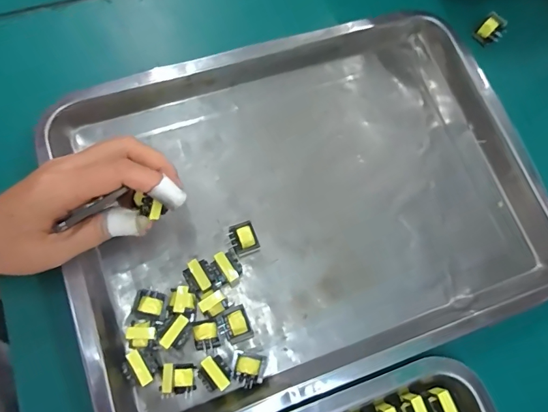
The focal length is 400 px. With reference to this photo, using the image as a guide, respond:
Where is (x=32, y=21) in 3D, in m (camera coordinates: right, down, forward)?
(-0.230, -0.174, 0.385)

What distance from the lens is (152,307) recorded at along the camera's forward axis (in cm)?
28.3

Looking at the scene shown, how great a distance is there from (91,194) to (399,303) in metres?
0.238

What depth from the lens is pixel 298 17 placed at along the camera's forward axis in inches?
17.22

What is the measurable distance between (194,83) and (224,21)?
11.2 cm

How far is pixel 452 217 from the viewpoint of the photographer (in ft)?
1.134

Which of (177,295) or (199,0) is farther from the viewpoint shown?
(199,0)

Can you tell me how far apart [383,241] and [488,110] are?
0.161 metres

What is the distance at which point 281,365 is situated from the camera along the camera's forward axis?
292mm

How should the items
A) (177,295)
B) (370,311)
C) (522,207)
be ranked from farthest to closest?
1. (522,207)
2. (370,311)
3. (177,295)

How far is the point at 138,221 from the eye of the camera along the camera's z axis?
0.840 ft

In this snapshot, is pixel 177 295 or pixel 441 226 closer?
pixel 177 295

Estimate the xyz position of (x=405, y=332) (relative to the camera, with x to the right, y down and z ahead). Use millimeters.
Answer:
(101, 97, 301)

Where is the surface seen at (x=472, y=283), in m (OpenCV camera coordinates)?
(0.162, 0.064, 0.323)

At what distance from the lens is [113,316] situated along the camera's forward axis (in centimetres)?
29.5

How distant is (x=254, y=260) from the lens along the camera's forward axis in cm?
31.9

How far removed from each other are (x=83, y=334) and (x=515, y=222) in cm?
35.6

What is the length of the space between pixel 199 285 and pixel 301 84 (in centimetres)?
20.4

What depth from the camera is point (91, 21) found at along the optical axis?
0.394 m

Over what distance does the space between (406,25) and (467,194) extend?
0.173 metres

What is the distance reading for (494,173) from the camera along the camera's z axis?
35.8 centimetres

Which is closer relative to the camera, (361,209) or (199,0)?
(361,209)

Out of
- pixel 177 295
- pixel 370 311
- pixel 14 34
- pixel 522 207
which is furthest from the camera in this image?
pixel 14 34
